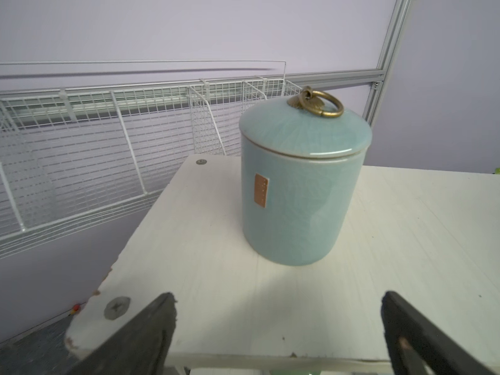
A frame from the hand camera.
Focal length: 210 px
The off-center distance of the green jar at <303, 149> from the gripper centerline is 14mm right.
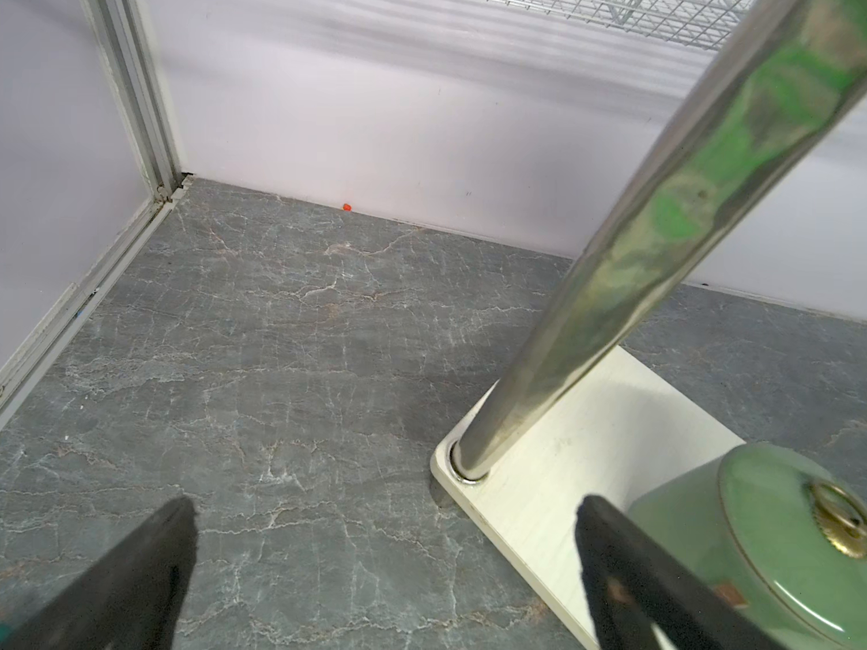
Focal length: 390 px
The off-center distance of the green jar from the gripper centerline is 172mm right.
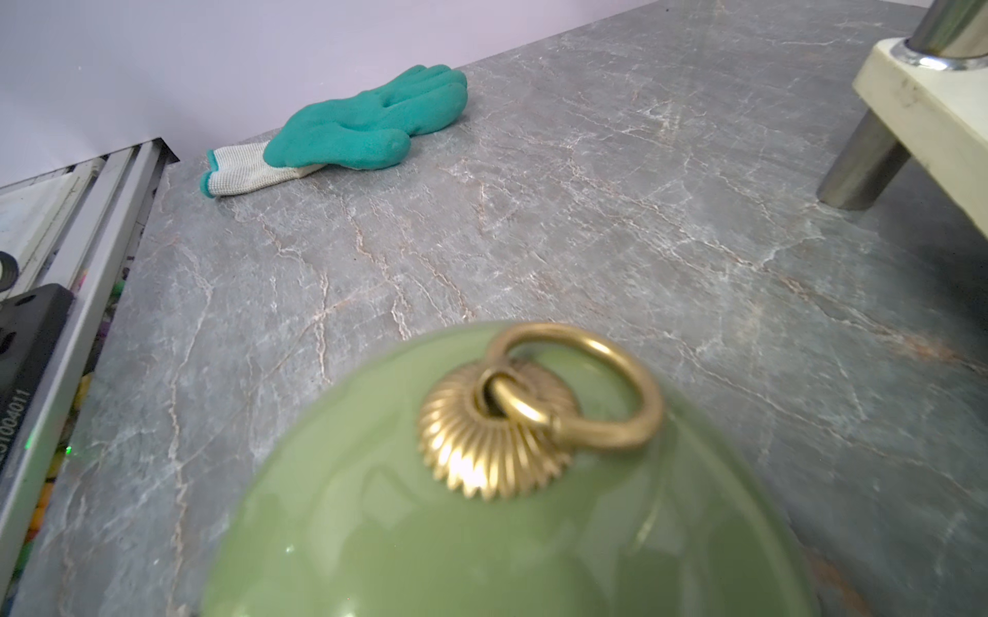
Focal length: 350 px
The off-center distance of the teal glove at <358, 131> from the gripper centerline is 109mm left.
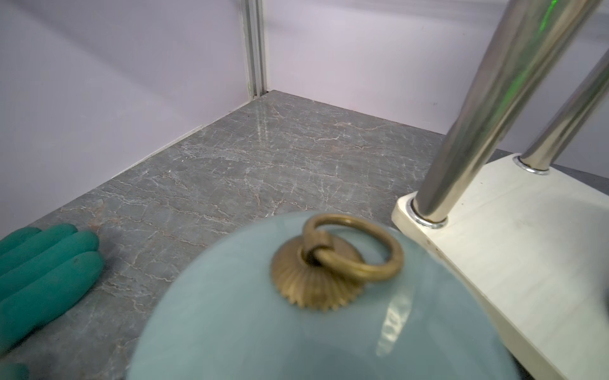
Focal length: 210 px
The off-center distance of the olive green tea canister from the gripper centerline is 25mm right.
